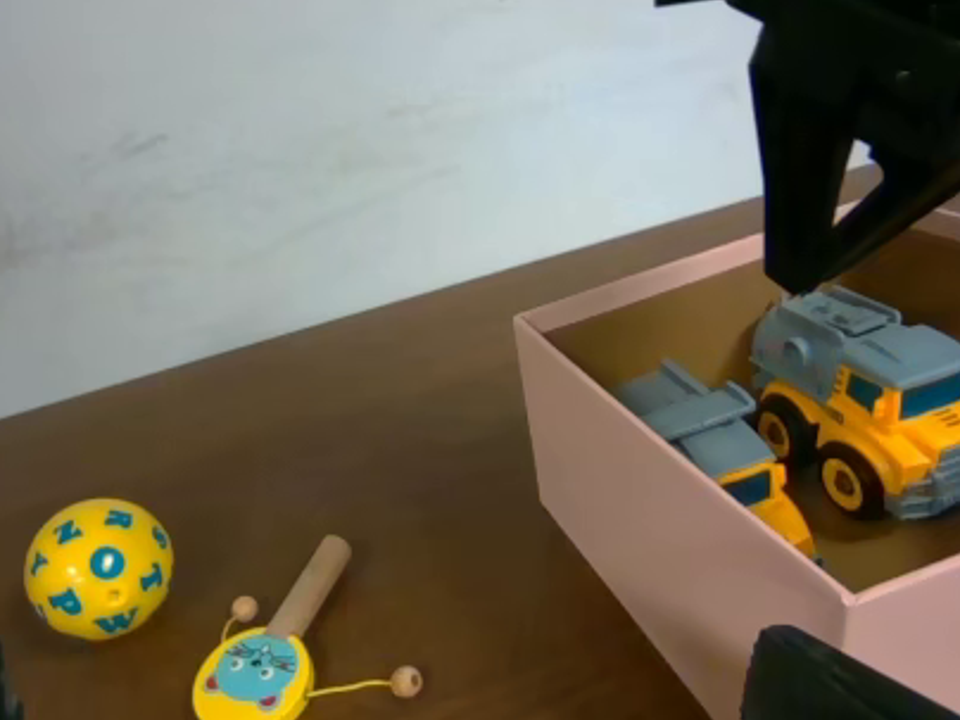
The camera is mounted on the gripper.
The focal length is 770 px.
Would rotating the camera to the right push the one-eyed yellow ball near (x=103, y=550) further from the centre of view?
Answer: yes
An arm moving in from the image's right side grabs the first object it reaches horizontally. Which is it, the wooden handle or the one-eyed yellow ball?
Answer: the wooden handle
